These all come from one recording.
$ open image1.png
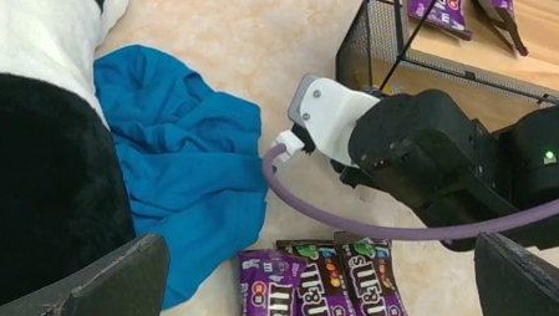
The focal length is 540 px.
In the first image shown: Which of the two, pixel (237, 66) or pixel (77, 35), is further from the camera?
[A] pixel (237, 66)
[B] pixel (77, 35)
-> A
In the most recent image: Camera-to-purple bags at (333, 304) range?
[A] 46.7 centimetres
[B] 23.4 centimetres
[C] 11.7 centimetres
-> A
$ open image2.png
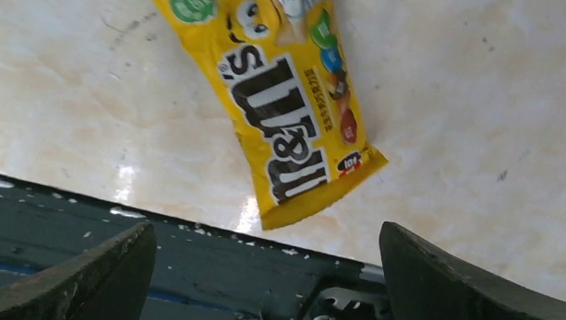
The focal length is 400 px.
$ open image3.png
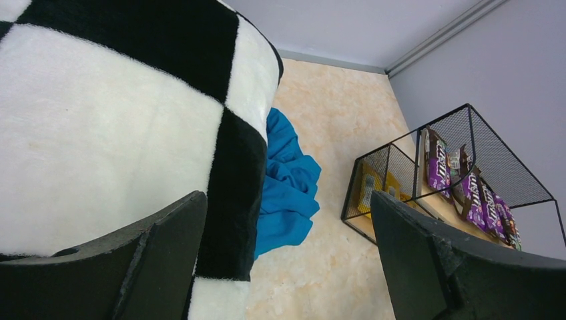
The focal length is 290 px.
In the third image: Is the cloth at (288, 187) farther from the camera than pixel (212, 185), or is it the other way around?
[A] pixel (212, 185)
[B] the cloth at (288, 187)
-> B
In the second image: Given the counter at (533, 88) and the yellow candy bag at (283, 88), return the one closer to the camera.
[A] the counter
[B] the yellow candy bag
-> B
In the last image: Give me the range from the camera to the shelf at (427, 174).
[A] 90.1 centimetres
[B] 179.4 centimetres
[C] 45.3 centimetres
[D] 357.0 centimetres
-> C
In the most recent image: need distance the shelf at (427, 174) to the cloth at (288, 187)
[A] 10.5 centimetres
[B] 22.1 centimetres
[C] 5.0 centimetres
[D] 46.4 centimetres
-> B
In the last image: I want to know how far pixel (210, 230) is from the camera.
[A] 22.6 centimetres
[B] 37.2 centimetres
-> A
